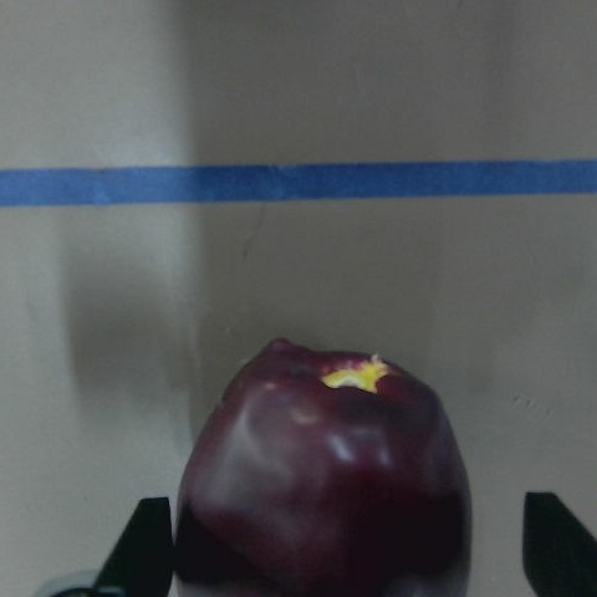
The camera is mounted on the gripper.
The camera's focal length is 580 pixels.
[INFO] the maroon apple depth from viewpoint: 14.2 centimeters
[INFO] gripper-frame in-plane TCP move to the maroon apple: 0.7 centimeters to the left, 2.0 centimeters up
